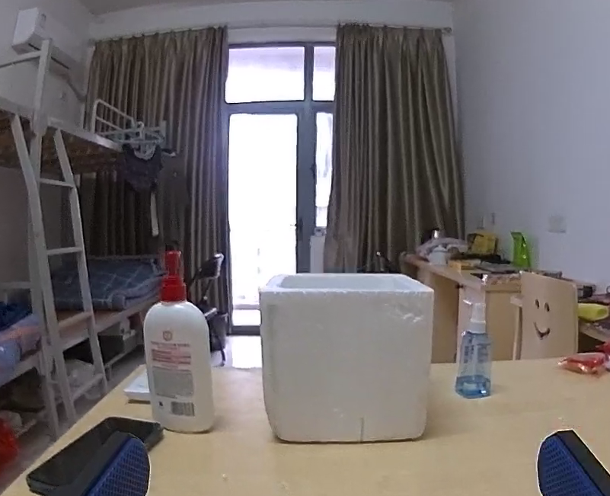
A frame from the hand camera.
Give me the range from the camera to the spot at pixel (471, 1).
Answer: Roughly 333.8 cm from the viewpoint.
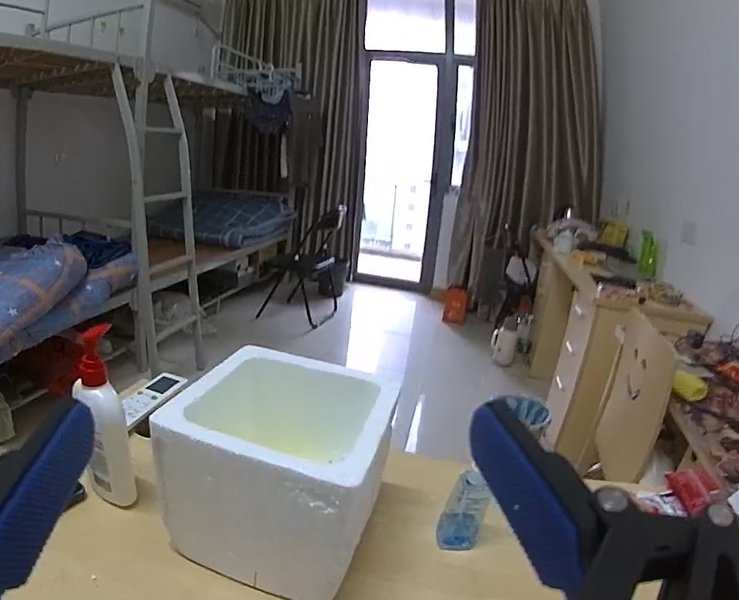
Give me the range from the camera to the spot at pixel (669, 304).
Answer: Roughly 146.4 cm from the viewpoint.
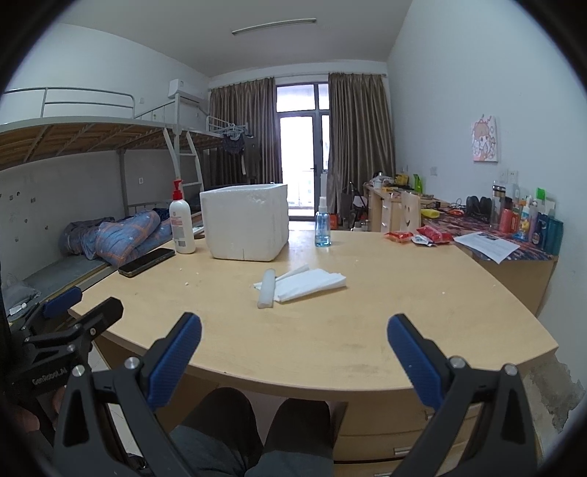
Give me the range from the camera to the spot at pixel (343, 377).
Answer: Roughly 20.4 cm from the viewpoint.
